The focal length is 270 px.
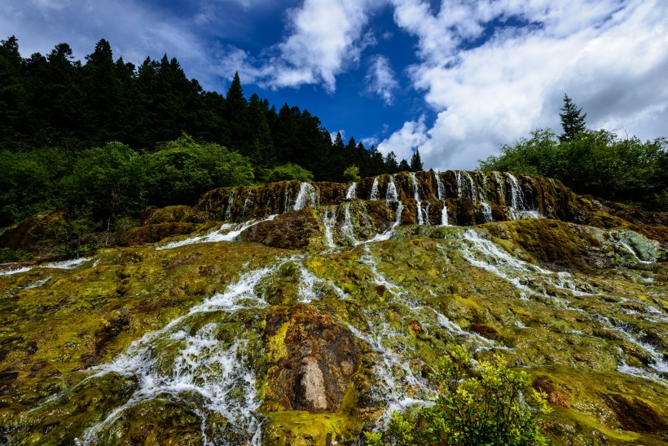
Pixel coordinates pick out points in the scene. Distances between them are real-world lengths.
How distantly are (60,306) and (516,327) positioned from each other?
15241mm

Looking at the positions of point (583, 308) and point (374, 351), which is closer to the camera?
point (374, 351)

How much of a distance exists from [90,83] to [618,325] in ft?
224

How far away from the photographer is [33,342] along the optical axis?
23.4ft

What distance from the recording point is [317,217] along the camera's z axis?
63.1ft

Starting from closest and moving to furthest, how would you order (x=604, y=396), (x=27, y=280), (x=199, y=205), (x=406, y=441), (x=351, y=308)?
(x=406, y=441) < (x=604, y=396) < (x=351, y=308) < (x=27, y=280) < (x=199, y=205)

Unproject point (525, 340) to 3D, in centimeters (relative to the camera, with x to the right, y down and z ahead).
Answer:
(558, 343, 796)

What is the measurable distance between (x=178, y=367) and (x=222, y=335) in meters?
1.22

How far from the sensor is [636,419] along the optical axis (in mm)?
5266

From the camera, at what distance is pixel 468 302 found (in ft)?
31.7

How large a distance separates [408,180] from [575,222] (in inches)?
551

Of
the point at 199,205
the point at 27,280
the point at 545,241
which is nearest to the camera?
the point at 27,280

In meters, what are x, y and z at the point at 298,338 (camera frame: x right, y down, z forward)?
(-0.95, 3.10, 7.29)

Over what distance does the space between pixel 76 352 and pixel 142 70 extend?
204ft

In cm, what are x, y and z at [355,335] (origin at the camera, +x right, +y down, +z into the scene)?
(63, 329, 796)

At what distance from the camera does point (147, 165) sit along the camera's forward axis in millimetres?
29047

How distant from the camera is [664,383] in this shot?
6312 millimetres

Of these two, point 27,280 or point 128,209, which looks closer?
point 27,280

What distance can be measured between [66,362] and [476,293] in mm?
12998

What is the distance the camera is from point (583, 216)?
2277 centimetres

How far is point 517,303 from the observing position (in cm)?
1009

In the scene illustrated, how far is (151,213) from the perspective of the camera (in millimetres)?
24375

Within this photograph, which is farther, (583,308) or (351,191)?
(351,191)
